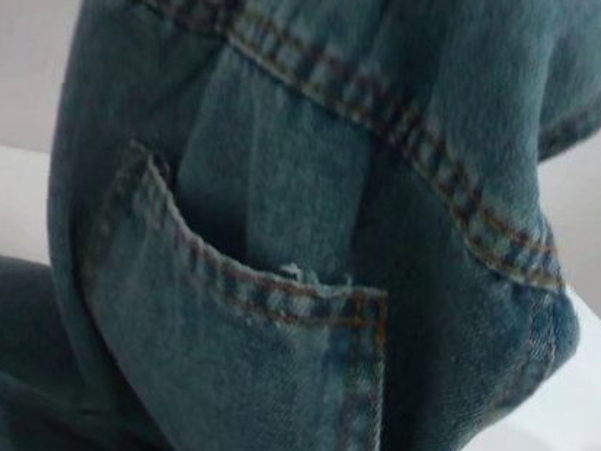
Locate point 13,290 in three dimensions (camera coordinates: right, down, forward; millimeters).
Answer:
(-100, 23, 310)

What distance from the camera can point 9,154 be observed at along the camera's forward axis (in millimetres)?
403

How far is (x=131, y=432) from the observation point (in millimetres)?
294

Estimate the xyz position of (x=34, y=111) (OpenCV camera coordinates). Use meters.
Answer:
(-0.118, -0.051, 0.394)

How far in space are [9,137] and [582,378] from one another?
36.2 centimetres

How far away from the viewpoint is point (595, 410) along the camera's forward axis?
0.520m

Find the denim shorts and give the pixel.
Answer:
(312, 232)

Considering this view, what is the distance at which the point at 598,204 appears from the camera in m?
0.663

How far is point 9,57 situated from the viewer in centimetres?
36.8

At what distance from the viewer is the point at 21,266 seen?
0.319 meters

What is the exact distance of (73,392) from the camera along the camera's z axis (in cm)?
30.3

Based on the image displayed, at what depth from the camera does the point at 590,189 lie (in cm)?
64.2
